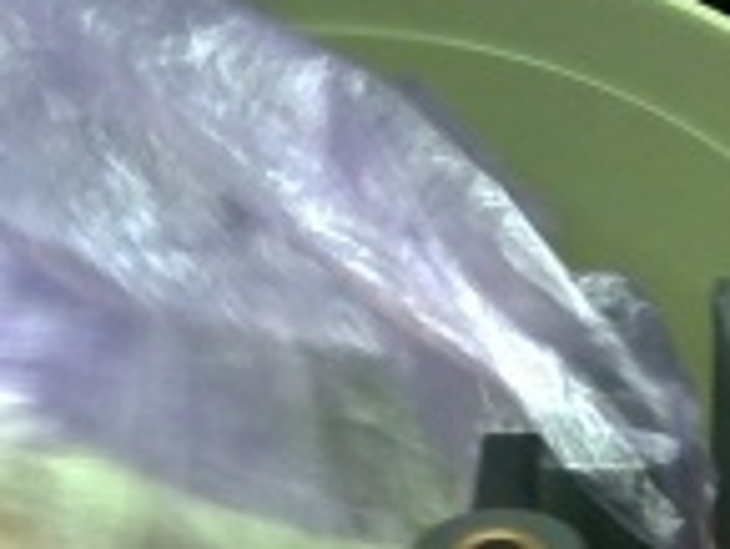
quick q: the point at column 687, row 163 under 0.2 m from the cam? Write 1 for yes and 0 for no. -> 0
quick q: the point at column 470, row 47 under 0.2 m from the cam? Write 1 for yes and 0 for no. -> 0
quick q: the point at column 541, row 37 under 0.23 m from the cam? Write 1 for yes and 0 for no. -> 0
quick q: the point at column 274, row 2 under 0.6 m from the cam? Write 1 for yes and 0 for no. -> 1
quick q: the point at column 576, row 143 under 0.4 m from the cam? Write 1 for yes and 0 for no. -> 1
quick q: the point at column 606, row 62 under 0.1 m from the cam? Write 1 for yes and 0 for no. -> 0
